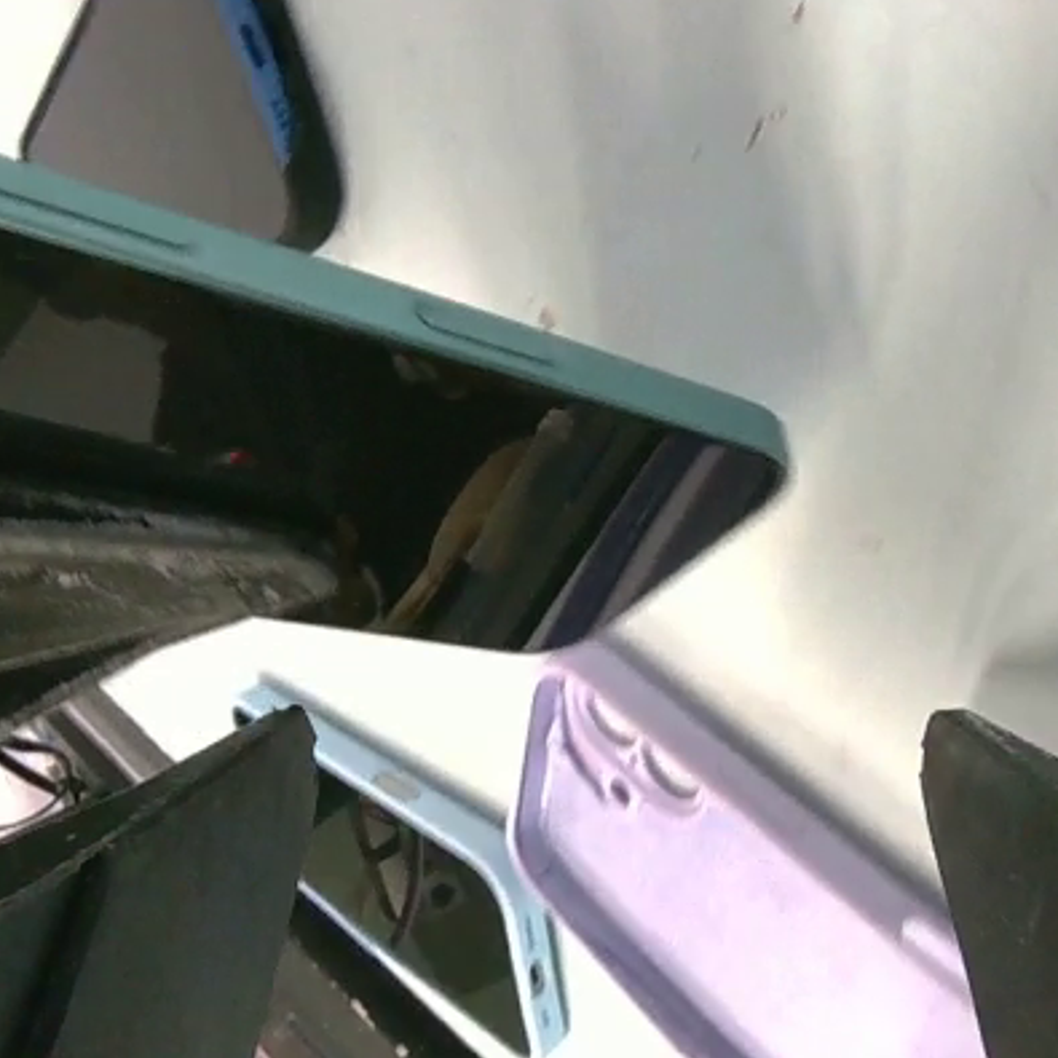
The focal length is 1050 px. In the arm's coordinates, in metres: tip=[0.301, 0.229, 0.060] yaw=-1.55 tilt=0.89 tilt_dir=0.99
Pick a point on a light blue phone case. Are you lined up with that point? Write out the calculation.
Light blue phone case: pixel (397, 788)
Where the gripper would land if it went straight down: (793, 607)
Gap right in the image ~ -0.122 m
Gap up in the image ~ -0.095 m
Image right, in the arm's axes = (cos(yaw), sin(yaw)) = (cos(-1.55), sin(-1.55)) = (0.021, -1.000)
Image up, in the arm's axes = (-sin(yaw), cos(yaw)) = (1.000, 0.021)
Move = gap right * image right + gap up * image up = -0.122 * (0.021, -1.000) + (-0.095) * (1.000, 0.021) = (-0.098, 0.120) m
New position = tip + move = (0.301, 0.229) + (-0.098, 0.120) = (0.203, 0.349) m
Length of the move = sqrt((-0.098)**2 + 0.120**2) = 0.155 m
Lined up (within 0.02 m)? 0.155 >= 0.02, so no
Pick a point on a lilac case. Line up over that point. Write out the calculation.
Lilac case: pixel (791, 965)
Where the gripper would land if it went straight down: (793, 607)
Gap right in the image ~ 0.004 m
Gap up in the image ~ -0.080 m
Image right, in the arm's axes = (cos(yaw), sin(yaw)) = (cos(-1.55), sin(-1.55)) = (0.021, -1.000)
Image up, in the arm's axes = (-sin(yaw), cos(yaw)) = (1.000, 0.021)
Move = gap right * image right + gap up * image up = 0.004 * (0.021, -1.000) + (-0.080) * (1.000, 0.021) = (-0.080, -0.006) m
New position = tip + move = (0.301, 0.229) + (-0.080, -0.006) = (0.221, 0.223) m
Length of the move = sqrt((-0.080)**2 + (-0.006)**2) = 0.080 m
Lined up before the move (within 0.02 m)? 0.080 >= 0.02, so no
